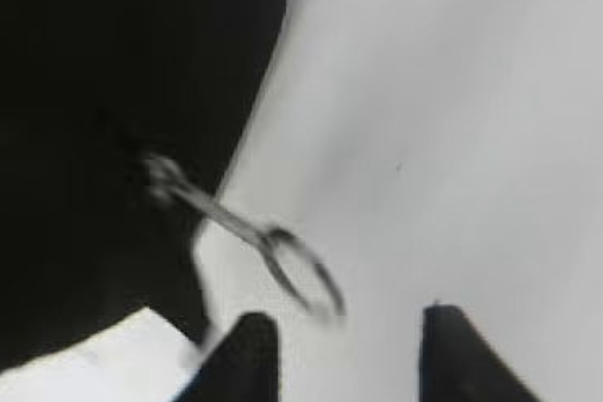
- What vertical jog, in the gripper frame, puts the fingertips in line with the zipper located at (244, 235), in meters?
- Go 0.063 meters down.
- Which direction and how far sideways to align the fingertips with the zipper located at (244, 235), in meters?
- My estimate is 0.039 meters left.
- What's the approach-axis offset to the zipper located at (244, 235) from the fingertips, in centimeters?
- It's 17.5 centimeters.
